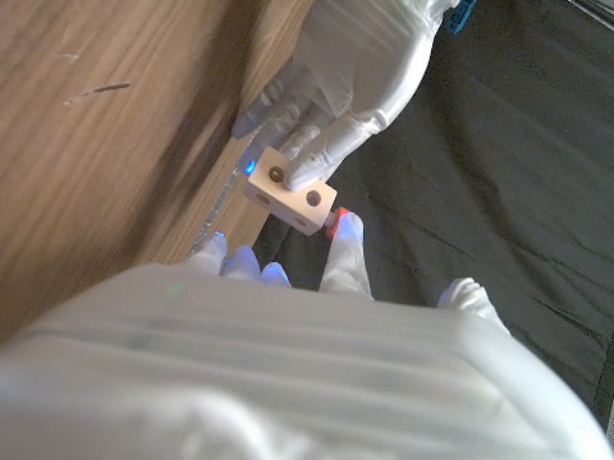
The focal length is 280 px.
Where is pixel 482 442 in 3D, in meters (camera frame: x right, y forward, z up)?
(0.034, 0.052, -0.038)

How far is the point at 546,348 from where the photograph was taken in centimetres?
61.2

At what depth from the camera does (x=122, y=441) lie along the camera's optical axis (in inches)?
1.93

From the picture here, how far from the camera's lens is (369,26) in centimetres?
18.9

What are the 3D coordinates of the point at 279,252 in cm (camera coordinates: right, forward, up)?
(-5.8, 60.4, -4.5)

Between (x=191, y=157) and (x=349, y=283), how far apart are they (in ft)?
0.65

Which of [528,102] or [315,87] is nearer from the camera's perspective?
[315,87]

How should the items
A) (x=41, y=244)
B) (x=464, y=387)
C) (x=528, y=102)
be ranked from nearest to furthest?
(x=464, y=387), (x=41, y=244), (x=528, y=102)

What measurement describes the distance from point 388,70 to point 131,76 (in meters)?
0.15

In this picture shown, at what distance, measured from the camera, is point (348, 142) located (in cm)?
19.5

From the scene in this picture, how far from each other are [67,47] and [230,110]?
160mm

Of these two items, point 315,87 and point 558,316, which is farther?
point 558,316

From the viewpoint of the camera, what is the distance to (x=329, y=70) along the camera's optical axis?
0.22 meters

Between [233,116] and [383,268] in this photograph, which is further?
[383,268]

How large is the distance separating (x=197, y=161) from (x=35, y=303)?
150mm

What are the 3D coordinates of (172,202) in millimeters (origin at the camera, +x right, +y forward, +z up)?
(-120, 257, 22)

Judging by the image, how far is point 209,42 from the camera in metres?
0.21

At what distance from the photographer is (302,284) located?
59.3cm

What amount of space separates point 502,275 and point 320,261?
1.391ft

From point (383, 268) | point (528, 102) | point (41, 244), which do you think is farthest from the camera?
point (528, 102)

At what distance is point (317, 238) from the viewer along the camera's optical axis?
24.18 inches

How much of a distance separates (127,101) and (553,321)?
0.85 metres

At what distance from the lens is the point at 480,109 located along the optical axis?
72.4cm
